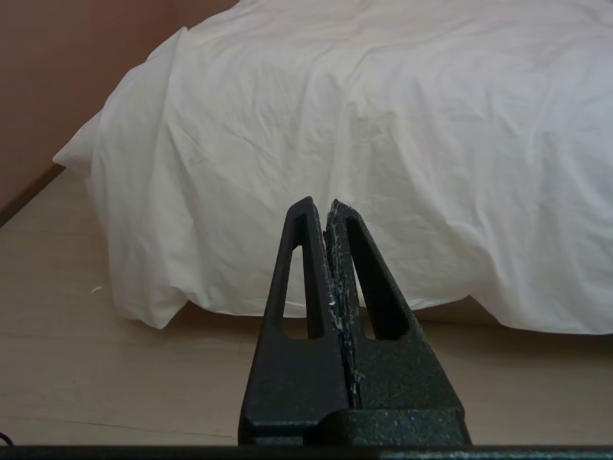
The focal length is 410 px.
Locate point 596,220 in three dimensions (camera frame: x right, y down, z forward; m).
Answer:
(0.446, -0.015, 0.647)

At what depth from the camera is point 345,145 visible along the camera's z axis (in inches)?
26.18

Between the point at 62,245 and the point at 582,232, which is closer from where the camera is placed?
the point at 582,232

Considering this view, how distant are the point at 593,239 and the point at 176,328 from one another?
85.2 centimetres

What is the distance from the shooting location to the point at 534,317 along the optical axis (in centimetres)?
72.0

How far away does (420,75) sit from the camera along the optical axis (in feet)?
2.186

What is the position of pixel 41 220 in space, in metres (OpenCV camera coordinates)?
(-0.861, -0.030, 1.318)

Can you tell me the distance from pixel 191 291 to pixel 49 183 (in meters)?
1.097

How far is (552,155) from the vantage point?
0.637 metres

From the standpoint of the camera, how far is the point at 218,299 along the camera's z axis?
0.784 meters

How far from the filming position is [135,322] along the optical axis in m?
0.989

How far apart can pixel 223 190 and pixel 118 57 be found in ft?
5.527

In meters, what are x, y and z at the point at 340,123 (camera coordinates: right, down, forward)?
(0.052, -0.168, 0.659)

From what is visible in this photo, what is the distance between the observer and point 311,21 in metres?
0.944

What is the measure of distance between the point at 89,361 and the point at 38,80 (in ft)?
3.558

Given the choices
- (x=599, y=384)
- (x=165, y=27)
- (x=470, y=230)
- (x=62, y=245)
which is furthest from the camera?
(x=165, y=27)

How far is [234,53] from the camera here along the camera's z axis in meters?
0.719

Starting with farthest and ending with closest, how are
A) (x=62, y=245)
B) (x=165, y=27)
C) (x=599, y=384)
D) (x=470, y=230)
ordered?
(x=165, y=27), (x=62, y=245), (x=599, y=384), (x=470, y=230)

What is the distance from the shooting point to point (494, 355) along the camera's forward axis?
93.2 cm

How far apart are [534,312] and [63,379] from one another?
0.937 meters

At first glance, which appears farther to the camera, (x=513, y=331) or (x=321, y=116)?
(x=513, y=331)

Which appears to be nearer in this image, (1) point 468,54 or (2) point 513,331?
(1) point 468,54

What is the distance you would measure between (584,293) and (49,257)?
1.300 metres
